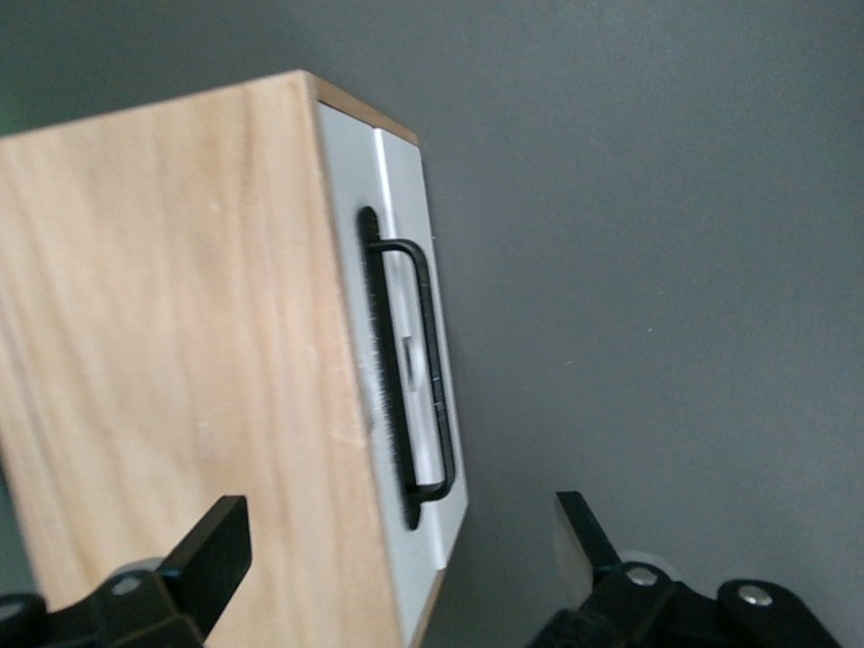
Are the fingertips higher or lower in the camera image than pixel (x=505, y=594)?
higher
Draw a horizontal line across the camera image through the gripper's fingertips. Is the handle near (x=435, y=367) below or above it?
above
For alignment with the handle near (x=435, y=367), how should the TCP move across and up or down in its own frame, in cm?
1.0 right, then 2.6 up
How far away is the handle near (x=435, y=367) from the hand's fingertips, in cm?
15.4
